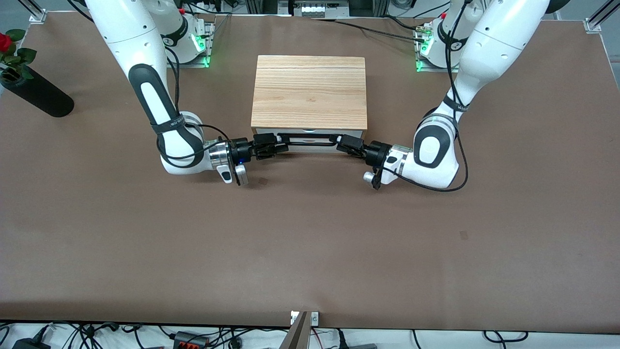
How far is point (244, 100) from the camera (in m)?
1.220
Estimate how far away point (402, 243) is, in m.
1.039
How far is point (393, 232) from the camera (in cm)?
105.1
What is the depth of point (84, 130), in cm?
117.9
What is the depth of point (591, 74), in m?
1.253
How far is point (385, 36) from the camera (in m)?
1.312
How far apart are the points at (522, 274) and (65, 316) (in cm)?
143.0
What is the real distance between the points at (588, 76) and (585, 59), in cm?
8.2
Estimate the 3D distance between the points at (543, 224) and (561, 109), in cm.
46.9
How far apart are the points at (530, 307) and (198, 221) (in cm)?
108.8
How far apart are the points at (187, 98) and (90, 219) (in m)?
0.542
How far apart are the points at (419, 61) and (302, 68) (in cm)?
54.8
